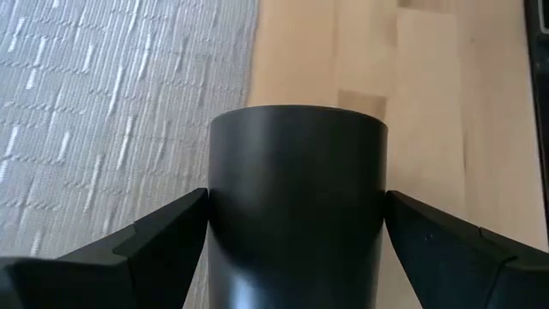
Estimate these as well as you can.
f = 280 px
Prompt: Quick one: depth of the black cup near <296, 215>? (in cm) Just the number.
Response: 8.7

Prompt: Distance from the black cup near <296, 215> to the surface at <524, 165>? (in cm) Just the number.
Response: 19.3

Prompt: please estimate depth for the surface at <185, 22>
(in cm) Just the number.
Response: 17.8

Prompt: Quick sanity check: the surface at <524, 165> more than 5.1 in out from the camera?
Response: Yep.

